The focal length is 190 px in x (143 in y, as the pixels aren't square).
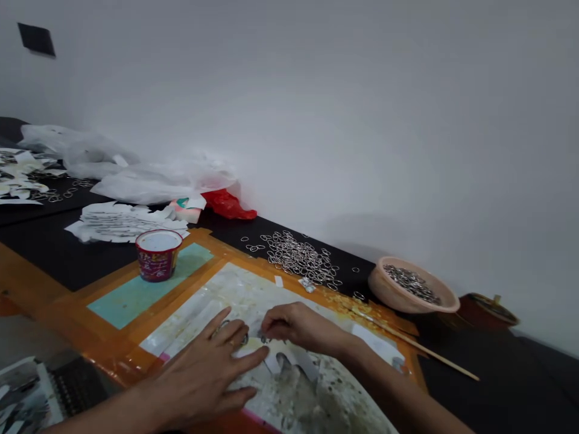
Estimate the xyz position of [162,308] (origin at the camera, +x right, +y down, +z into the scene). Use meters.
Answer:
(-0.222, 0.215, 0.301)

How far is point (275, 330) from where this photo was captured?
0.319 m

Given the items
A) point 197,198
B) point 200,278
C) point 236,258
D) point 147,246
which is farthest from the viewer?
point 197,198

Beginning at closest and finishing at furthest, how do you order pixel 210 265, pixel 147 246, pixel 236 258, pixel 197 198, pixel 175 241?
pixel 147 246, pixel 175 241, pixel 210 265, pixel 236 258, pixel 197 198

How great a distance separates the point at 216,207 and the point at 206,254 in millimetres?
230

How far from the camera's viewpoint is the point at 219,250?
0.480 meters

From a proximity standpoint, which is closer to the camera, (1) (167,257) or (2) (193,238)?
(1) (167,257)

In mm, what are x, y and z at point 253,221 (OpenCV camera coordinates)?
(-130, 23, 680)

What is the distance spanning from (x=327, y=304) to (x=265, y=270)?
0.170 meters

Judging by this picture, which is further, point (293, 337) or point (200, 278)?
point (200, 278)

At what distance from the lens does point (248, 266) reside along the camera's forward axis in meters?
0.471

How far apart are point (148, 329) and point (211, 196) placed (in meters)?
0.475

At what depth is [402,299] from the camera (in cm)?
49.5

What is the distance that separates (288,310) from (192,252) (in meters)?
0.287

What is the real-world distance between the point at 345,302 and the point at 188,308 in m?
0.356

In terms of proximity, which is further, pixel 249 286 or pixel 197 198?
pixel 197 198

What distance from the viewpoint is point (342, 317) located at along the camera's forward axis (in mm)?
441

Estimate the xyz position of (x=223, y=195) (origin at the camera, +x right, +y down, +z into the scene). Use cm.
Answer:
(-22.2, -9.9, 61.4)

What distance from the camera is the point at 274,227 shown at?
71.0cm

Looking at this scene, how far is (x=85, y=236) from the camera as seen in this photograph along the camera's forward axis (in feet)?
1.100

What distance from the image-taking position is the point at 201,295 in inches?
13.82

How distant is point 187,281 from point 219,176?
0.435 m

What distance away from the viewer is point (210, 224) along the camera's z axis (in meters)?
0.566
